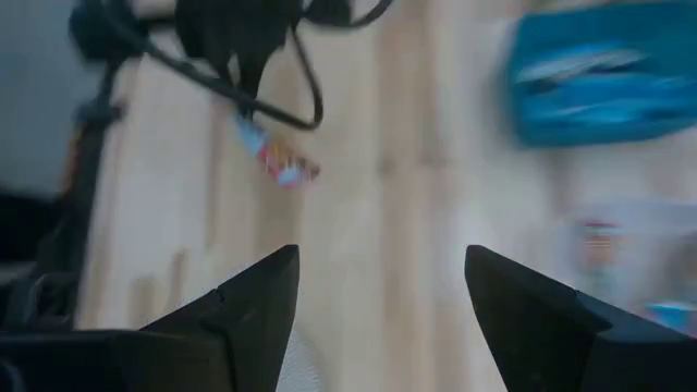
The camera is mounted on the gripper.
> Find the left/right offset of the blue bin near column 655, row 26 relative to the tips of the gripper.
Right: 304 millimeters.
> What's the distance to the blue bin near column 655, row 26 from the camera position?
363 millimeters.
